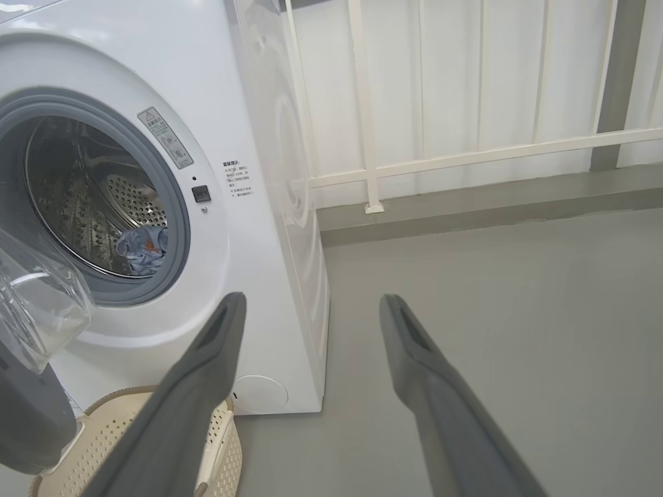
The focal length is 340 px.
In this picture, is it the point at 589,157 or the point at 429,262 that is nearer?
the point at 429,262

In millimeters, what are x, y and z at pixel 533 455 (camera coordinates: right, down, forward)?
(318, 326, 527)

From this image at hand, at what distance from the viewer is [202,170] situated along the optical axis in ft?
1.460

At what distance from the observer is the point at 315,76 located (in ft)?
4.114

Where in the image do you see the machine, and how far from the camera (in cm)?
[255, 103], 42.3 cm

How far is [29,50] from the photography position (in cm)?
38.4

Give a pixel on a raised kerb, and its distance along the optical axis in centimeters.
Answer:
[517,200], 127.9 centimeters

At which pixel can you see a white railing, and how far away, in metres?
[482,148], 1.339 metres

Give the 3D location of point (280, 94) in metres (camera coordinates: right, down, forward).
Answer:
(-0.088, -0.256, 0.578)

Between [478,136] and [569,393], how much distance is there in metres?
0.974

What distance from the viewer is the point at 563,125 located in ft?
4.376

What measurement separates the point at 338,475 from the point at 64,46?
2.336 feet

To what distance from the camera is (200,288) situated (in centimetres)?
52.4

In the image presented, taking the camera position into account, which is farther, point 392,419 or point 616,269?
point 616,269

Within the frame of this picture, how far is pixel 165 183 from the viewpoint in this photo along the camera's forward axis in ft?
1.485

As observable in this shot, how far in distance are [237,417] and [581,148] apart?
148.3 centimetres

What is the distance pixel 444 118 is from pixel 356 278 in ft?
2.263

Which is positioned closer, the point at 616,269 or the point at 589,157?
the point at 616,269

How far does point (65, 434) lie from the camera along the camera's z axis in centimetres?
27.0

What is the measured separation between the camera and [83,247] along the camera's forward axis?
622 millimetres
